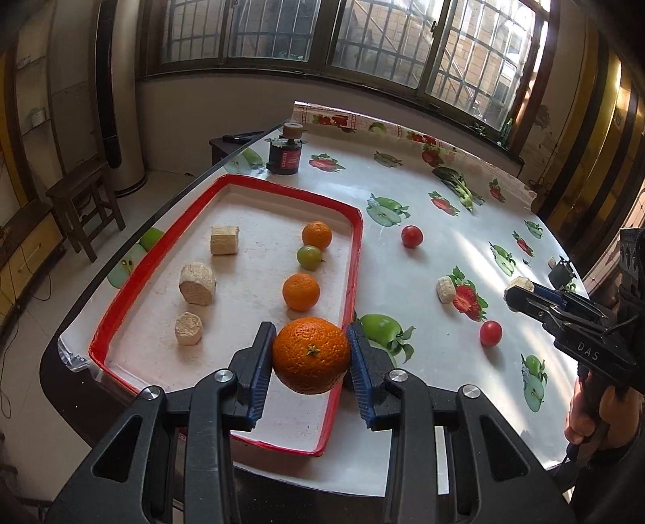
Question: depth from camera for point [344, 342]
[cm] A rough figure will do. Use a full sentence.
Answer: Looking through the camera, point [344, 342] is about 10 cm away.

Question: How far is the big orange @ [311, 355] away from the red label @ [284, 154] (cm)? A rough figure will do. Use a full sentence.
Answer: Between the big orange @ [311, 355] and the red label @ [284, 154], the distance is 38 cm.

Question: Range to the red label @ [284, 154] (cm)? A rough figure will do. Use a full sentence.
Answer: The depth of the red label @ [284, 154] is 40 cm.

